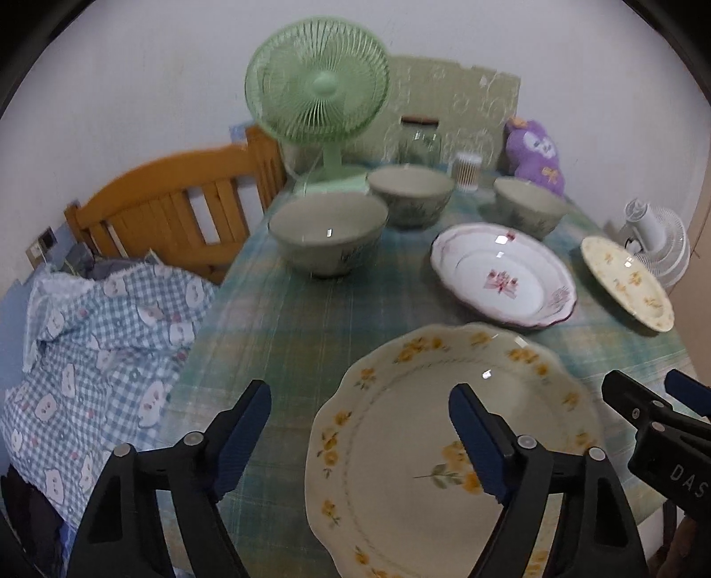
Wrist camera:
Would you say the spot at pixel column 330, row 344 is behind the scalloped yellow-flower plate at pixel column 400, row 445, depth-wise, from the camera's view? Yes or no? yes
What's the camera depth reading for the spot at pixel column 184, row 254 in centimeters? approx. 74.1 centimeters
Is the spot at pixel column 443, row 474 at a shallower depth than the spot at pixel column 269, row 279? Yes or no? yes
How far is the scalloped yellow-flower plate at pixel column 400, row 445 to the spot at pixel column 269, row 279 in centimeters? approx. 23.6 centimeters
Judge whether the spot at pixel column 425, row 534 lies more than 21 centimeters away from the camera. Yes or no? no
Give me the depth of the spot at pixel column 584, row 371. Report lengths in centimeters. approx. 20.3 centimeters
